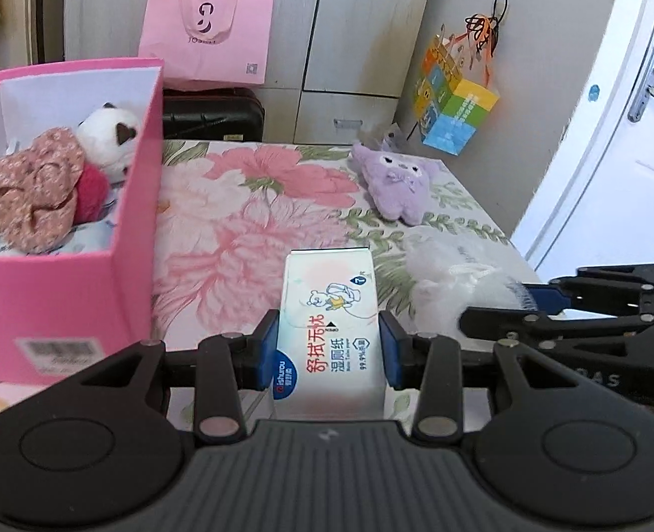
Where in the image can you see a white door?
(647,132)

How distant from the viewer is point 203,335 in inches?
9.17

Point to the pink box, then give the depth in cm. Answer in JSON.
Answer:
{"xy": [22, 303], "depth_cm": 12.0}

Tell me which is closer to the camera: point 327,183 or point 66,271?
point 66,271

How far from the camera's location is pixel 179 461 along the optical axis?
0.05 m

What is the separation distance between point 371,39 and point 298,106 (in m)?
0.30

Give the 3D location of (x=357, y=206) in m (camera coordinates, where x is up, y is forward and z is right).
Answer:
(0.060, 0.374, 0.031)

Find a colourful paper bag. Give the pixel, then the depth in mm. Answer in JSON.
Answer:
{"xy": [454, 102], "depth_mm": 720}

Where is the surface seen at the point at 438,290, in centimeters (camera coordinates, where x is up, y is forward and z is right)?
(-1.4, 19.9, 6.1)

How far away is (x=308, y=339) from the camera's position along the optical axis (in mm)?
145

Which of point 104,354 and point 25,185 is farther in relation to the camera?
point 25,185

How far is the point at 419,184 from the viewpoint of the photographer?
0.38m

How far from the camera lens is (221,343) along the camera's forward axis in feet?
0.34

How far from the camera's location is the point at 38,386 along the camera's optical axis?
167 millimetres

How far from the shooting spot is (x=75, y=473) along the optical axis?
0.139 ft

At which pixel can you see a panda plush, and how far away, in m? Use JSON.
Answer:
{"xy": [110, 132], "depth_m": 0.265}

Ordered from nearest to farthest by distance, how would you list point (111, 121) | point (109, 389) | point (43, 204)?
point (109, 389)
point (43, 204)
point (111, 121)

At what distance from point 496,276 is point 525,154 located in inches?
24.16

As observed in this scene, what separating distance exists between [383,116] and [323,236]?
97.7cm

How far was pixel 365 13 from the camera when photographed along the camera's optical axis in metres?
0.88

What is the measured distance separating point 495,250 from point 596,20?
52.2 centimetres
